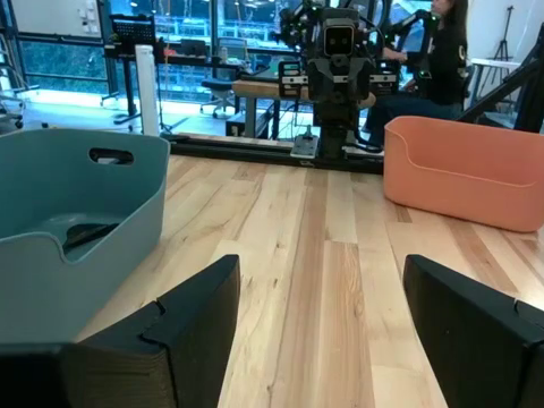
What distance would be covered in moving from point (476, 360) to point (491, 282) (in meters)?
0.400

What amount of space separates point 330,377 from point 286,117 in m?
3.178

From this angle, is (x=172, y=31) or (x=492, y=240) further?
(x=172, y=31)

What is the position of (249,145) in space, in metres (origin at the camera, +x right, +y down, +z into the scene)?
(-0.048, -0.128, 0.811)

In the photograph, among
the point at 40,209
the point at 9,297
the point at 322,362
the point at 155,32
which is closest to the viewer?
the point at 9,297

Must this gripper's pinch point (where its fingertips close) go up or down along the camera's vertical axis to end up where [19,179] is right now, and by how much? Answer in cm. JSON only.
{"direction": "up", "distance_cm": 4.8}

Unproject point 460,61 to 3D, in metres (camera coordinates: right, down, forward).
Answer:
(1.085, -0.819, 2.055)

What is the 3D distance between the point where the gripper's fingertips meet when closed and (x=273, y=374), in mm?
208

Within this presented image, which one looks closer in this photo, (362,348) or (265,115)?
(362,348)

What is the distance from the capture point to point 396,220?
0.543 metres

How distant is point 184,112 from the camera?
14.164 ft

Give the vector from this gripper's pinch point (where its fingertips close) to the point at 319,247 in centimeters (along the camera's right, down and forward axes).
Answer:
(4.4, 3.5, 35.2)

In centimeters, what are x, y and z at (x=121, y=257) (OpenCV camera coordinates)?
(-14.2, 5.1, 35.3)

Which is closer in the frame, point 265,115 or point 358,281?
point 358,281

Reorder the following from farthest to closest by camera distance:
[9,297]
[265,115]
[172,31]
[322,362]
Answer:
[172,31] > [265,115] > [322,362] > [9,297]

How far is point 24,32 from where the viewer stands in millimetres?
4529

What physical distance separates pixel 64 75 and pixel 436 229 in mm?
5322

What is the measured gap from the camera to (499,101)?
25.80 inches

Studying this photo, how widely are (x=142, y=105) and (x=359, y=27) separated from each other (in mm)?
3275

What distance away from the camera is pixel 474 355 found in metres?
0.071

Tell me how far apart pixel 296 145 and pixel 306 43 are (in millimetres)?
253

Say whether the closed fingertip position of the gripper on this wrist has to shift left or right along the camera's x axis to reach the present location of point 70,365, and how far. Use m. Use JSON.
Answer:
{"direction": "left", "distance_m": 0.035}

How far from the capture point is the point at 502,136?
2.007ft

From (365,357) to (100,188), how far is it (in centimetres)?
37.6

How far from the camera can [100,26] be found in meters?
4.492

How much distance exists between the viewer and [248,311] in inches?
13.74

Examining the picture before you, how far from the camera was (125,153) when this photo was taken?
0.472 metres
